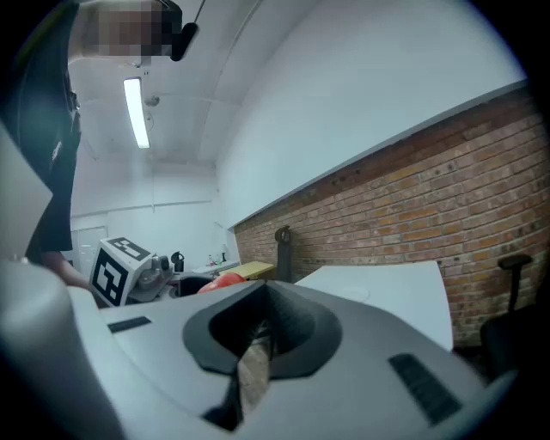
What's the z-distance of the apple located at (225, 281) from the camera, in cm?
14.9 cm, roughly.
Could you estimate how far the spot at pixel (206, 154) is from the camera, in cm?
The spot at pixel (206, 154) sits about 236.1 cm away.
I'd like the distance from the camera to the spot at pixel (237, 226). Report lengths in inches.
Depth: 91.2 in.
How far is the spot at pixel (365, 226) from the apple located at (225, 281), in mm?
That's roughly 850 mm.
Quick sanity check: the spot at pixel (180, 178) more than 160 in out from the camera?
No
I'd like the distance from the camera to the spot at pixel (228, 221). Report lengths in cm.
The camera is 229.6 cm from the spot at pixel (228, 221).
